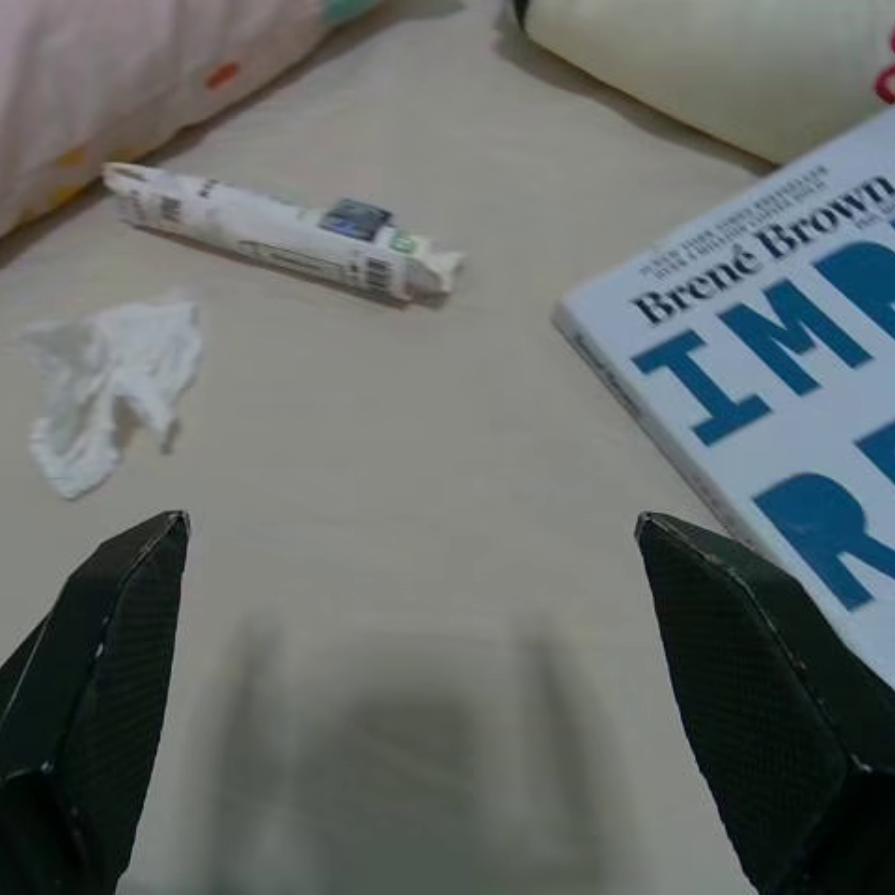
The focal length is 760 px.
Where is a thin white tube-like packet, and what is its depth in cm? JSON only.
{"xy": [351, 243], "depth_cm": 27.8}
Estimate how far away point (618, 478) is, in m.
0.24
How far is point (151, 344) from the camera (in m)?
0.27
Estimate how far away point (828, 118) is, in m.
0.28
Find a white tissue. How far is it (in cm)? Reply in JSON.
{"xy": [133, 355], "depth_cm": 26.5}
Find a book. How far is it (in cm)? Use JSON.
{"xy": [774, 340], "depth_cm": 24.9}
